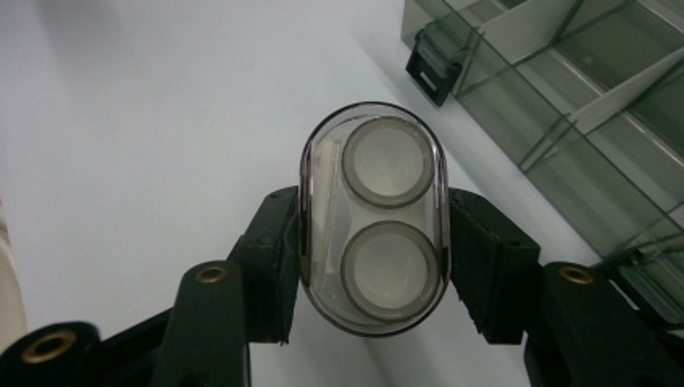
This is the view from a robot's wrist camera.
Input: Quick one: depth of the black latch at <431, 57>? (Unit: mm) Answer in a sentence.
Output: The black latch at <431, 57> lies at roughly 155 mm from the camera.
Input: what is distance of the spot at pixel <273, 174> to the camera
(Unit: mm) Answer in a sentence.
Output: From the lens, the spot at pixel <273, 174> is about 161 mm away.
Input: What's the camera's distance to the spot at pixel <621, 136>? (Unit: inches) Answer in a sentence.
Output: The spot at pixel <621, 136> is at a depth of 6.3 in.
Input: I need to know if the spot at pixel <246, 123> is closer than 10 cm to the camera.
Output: No.
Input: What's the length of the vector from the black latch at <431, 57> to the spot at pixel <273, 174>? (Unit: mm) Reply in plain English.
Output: Straight-line distance, the black latch at <431, 57> to the spot at pixel <273, 174>: 88 mm.
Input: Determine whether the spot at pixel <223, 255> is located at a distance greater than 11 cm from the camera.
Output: Yes.
